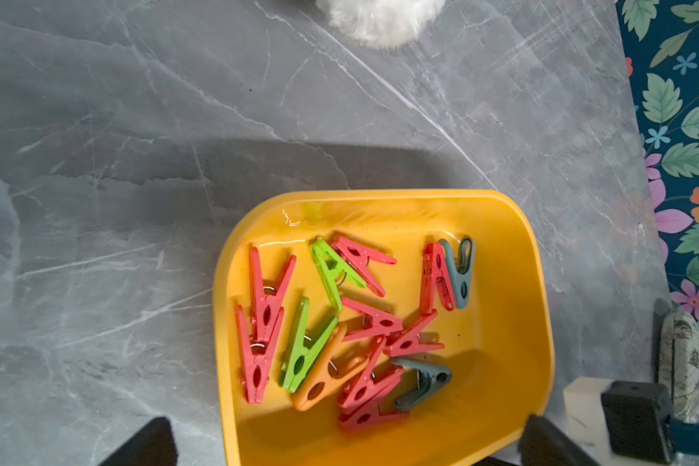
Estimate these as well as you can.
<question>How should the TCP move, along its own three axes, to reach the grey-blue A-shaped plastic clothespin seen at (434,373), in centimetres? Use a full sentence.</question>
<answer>In the gripper's frame, the offset from the fingertips to the grey-blue A-shaped plastic clothespin seen at (434,373) is 6.1 cm right, 13.0 cm down and 13.9 cm forward.</answer>
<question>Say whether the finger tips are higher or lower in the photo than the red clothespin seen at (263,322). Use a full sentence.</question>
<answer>In the photo, the finger tips appear lower than the red clothespin seen at (263,322).</answer>
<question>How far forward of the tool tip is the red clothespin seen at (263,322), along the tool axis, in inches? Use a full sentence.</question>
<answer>To be level with the red clothespin seen at (263,322), the gripper must still advance 4.5 in.</answer>
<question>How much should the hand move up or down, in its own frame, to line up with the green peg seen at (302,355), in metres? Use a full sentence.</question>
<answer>The TCP, moving up or down in the gripper's own frame to center on the green peg seen at (302,355), needs to go 0.088 m down.</answer>
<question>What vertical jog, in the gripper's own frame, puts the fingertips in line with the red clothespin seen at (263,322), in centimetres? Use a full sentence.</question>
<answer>For the arm to point straight at the red clothespin seen at (263,322), its up/down shift in the end effector's frame is 6.2 cm down.</answer>
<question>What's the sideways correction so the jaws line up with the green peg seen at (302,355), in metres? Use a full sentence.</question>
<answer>The lateral offset of the green peg seen at (302,355) from the gripper fingertips is 0.035 m left.</answer>
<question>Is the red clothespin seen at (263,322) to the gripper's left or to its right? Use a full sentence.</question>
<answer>In the photo, the red clothespin seen at (263,322) is found to the left of the gripper.</answer>
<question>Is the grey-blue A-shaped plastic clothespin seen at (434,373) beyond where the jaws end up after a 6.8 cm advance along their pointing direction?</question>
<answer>yes</answer>
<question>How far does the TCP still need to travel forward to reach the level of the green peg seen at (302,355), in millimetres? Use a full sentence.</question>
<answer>Along the gripper's pointing direction, the green peg seen at (302,355) lies ahead of the fingertips by 115 mm.</answer>
